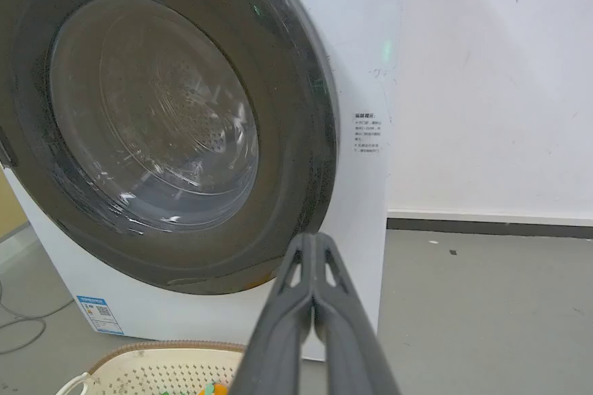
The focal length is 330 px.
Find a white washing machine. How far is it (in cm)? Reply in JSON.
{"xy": [183, 102], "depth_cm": 45.7}
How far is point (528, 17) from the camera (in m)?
0.699
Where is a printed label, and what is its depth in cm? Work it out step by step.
Position in the image: (367, 123)
Opposite edges: (367, 113), (367, 153)
Size in the image = 153 - 113 = 40 px
Actual size ~ 4.6 cm
Distance = focal length * actual size / size in the image = 330 * 4.6 / 40 = 37.9 cm
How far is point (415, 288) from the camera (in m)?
0.829
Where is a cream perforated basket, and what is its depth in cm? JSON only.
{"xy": [149, 368], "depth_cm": 55.8}
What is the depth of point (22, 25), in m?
0.371
